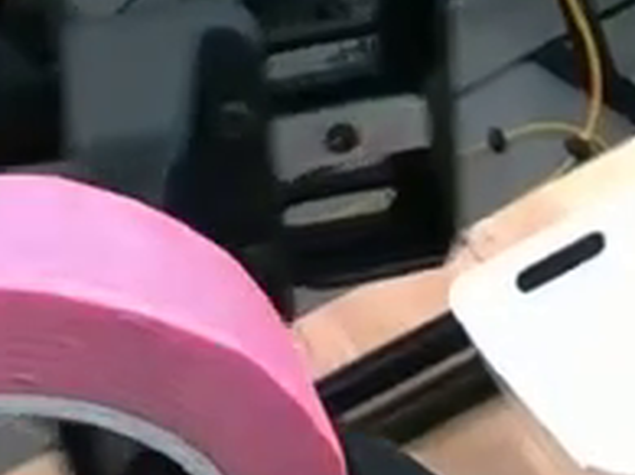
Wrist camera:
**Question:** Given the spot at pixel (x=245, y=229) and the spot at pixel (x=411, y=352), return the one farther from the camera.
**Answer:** That would be the spot at pixel (x=411, y=352).

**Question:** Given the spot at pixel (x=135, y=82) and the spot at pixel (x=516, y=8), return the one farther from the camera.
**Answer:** That would be the spot at pixel (x=516, y=8).

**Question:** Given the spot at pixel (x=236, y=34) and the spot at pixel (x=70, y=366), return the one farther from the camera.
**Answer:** That would be the spot at pixel (x=236, y=34).

